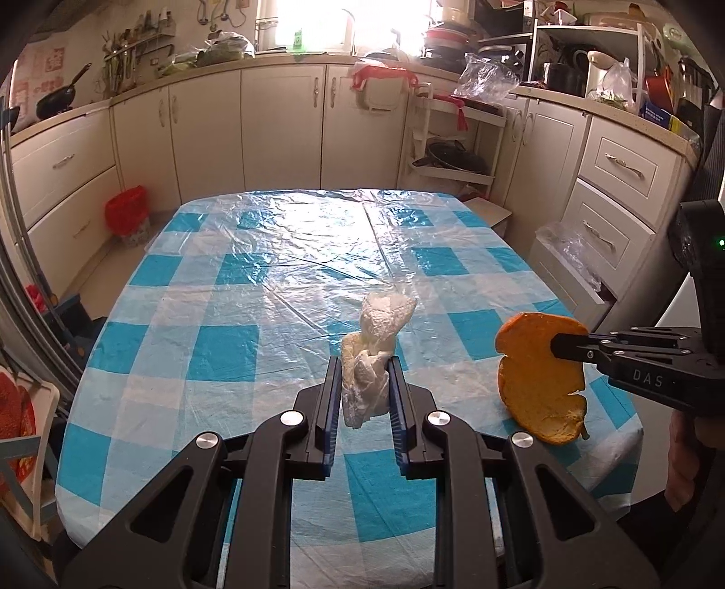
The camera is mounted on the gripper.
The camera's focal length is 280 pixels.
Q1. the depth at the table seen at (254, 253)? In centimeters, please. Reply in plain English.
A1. The z-distance from the camera to the table seen at (254, 253) is 29.2 cm.

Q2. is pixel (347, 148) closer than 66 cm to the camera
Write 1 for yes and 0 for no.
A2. 0

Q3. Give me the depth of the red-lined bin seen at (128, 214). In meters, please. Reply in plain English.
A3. The depth of the red-lined bin seen at (128, 214) is 0.899 m.

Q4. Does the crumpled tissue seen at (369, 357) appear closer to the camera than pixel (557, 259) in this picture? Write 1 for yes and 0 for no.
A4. 1

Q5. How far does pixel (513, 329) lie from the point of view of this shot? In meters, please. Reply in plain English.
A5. Along the camera's viewing axis, pixel (513, 329) is 0.164 m out.

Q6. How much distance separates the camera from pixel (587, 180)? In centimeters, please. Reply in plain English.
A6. The estimated depth of pixel (587, 180) from the camera is 55.8 cm.

